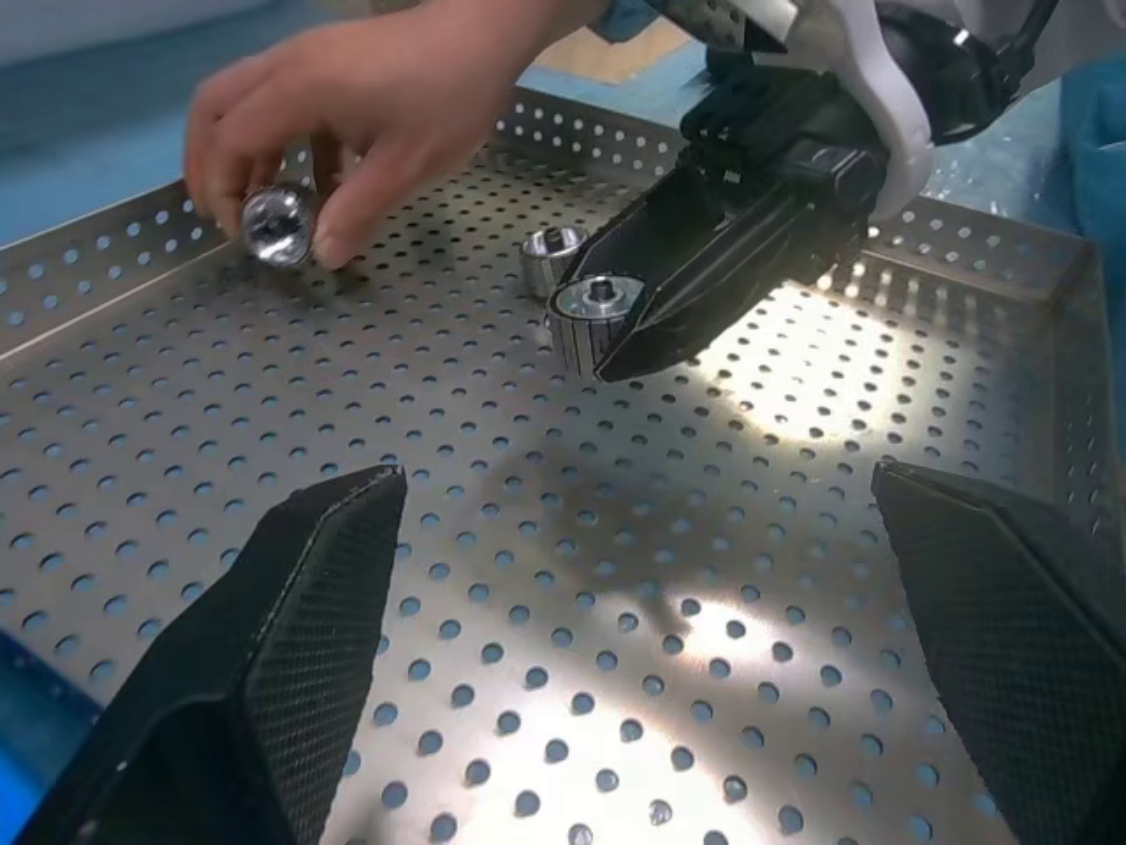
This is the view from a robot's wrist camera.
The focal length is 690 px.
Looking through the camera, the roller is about 30.5 cm away.
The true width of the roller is 3.1 cm.
